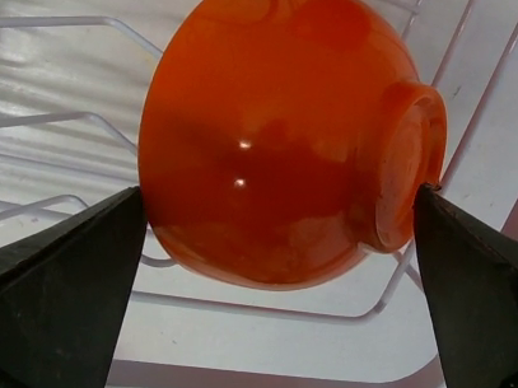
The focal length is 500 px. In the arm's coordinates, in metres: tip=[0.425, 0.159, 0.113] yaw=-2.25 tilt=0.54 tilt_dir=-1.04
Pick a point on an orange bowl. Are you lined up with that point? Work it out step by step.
Orange bowl: at (292, 136)
Where the gripper would land: (277, 201)
Error right in the picture: about 0.002 m
Error up in the picture: about 0.025 m
Picture right, in the arm's axes = (cos(yaw), sin(yaw)) = (cos(-2.25), sin(-2.25)) = (-0.628, -0.778)
Picture up, in the arm's axes = (-sin(yaw), cos(yaw)) = (0.778, -0.628)
Move = error right * picture right + error up * picture up = 0.002 * (-0.628, -0.778) + 0.025 * (0.778, -0.628) = (0.018, -0.017) m
Target = tip + move = (0.425, 0.159) + (0.018, -0.017) = (0.443, 0.142) m
Distance to move = sqrt(0.018^2 + (-0.017)^2) = 0.025 m
Lined up (within 0.02 m)? 0.025 >= 0.02, so no
